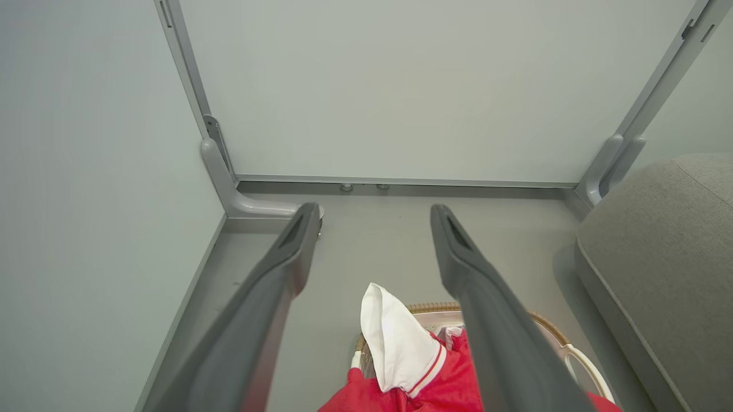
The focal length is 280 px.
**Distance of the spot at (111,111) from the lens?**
Approximately 11.8 inches

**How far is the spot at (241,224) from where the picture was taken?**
Approximately 27.0 inches

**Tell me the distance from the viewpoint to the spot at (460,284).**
Approximately 3.1 inches

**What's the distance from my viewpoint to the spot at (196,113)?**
Approximately 18.6 inches

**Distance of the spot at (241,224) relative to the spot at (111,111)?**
Approximately 16.7 inches

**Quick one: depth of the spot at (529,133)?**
Approximately 26.2 inches

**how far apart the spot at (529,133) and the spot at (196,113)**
Approximately 28.0 inches

